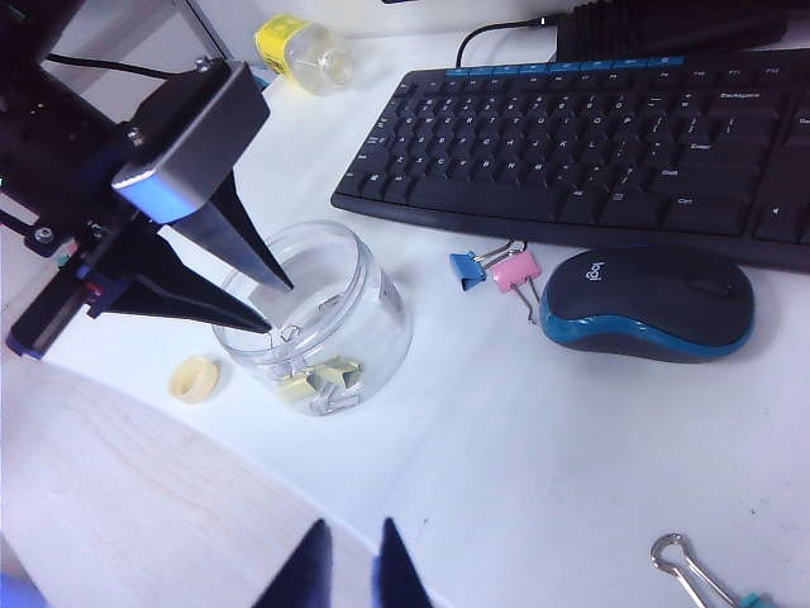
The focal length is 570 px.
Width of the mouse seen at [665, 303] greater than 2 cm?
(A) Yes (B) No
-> (A) Yes
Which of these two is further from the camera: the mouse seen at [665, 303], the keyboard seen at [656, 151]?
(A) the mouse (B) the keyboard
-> (B) the keyboard
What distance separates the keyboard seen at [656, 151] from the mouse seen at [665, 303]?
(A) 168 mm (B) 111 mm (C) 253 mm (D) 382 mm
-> (B) 111 mm
